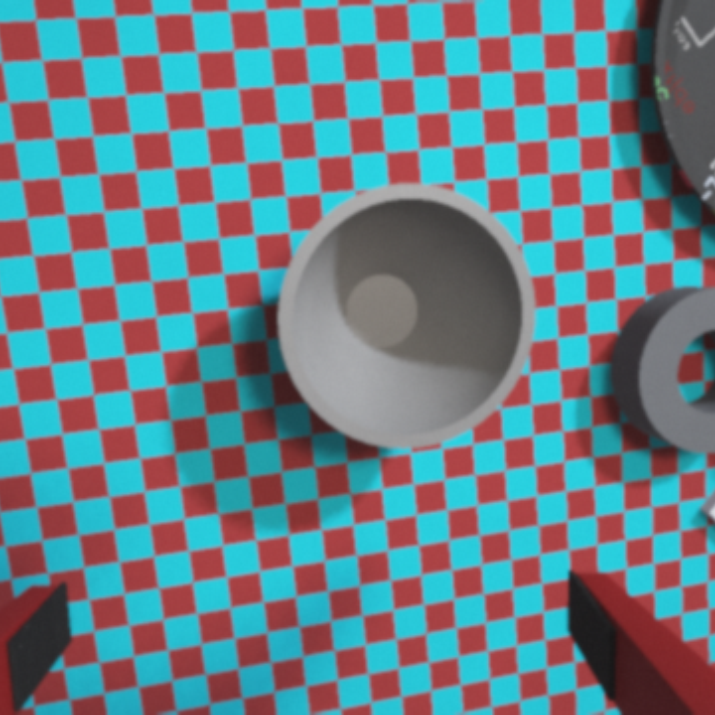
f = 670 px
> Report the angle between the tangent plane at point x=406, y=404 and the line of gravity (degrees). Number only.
30
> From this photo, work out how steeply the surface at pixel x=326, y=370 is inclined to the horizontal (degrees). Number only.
61
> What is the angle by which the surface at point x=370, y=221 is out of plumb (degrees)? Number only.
26
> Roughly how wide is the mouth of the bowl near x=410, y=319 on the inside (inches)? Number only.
2.9
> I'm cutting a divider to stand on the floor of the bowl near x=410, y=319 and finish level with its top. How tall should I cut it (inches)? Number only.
1.5
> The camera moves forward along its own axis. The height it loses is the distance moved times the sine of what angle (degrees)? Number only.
77
